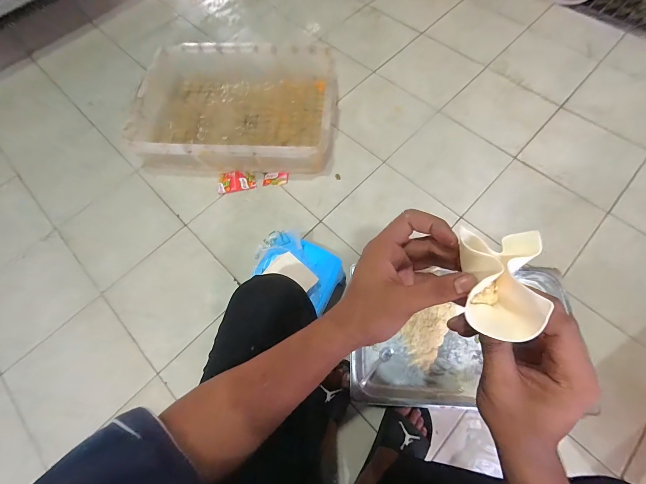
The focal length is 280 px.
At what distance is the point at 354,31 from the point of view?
1.274m

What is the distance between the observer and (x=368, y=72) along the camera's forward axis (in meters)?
1.137

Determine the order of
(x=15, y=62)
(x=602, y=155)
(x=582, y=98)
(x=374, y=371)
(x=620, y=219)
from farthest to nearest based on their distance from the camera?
(x=15, y=62) → (x=582, y=98) → (x=602, y=155) → (x=620, y=219) → (x=374, y=371)

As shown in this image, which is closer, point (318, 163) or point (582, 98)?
point (318, 163)

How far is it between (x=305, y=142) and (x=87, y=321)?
871 millimetres

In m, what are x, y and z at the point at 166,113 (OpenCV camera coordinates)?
(-0.601, -0.494, 1.090)

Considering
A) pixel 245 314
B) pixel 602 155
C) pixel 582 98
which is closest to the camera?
pixel 245 314

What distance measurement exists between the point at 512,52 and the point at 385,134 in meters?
0.676

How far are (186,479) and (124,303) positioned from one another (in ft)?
2.357

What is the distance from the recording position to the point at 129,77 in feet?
4.297

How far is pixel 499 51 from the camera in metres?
1.154

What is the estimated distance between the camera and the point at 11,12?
103.8cm

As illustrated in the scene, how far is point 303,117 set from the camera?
1.067 meters

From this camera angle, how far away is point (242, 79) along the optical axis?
112.5 cm

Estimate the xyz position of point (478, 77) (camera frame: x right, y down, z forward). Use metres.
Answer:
(0.588, -0.624, 1.076)

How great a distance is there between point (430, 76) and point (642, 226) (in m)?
0.832

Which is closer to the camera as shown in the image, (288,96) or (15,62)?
(288,96)

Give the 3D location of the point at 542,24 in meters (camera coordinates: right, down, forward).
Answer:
(0.920, -0.915, 1.192)

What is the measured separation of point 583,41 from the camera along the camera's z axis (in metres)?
1.148

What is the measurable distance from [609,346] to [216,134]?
131.4cm

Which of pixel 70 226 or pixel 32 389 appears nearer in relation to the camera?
pixel 32 389

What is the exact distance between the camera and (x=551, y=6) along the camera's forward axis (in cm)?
123.9

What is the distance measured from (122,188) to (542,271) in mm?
1271
